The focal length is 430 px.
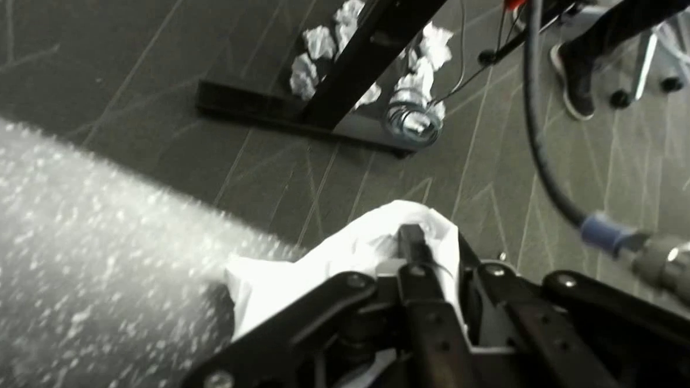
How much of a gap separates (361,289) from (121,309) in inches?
4.29

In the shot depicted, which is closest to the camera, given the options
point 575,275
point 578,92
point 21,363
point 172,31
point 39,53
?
point 575,275

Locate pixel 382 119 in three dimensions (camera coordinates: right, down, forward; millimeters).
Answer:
(108, -213, 1215)

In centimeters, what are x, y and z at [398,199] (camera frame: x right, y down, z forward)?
(15.2, 1.7, 121.9)

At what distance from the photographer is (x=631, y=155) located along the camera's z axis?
1674 mm

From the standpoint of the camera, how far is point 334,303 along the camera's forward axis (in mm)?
110

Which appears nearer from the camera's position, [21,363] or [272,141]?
[21,363]

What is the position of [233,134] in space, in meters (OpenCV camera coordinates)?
(-0.281, -0.150, 1.081)

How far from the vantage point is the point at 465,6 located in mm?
1507

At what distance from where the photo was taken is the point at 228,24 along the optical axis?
1142mm

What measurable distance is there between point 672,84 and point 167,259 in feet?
7.719

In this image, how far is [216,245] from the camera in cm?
19.0

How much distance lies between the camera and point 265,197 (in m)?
1.072

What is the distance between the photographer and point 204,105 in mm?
1039

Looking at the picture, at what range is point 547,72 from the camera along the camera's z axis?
1.612 meters

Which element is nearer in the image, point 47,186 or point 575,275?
point 575,275

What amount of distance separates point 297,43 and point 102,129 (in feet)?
1.793

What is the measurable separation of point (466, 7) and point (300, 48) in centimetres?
68.3

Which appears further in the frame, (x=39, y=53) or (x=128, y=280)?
(x=39, y=53)

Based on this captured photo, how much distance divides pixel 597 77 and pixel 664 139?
1.343 ft

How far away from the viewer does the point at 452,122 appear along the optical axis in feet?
4.475

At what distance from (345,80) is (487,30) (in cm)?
86.7

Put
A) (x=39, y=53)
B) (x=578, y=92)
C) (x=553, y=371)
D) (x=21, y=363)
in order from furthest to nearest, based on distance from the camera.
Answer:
(x=578, y=92) → (x=39, y=53) → (x=21, y=363) → (x=553, y=371)
